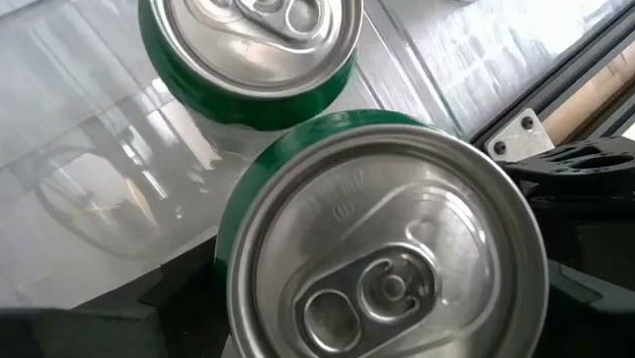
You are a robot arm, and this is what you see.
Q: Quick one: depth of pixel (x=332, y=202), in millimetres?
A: ~67 mm.
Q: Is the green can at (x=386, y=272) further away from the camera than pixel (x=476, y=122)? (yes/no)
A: No.
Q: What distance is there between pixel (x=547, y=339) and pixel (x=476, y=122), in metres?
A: ~0.219 m.
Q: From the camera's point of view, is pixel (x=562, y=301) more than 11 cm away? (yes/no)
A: No.
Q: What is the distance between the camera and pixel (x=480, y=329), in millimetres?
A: ~65 mm.
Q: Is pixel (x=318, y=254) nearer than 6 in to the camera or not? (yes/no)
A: Yes.
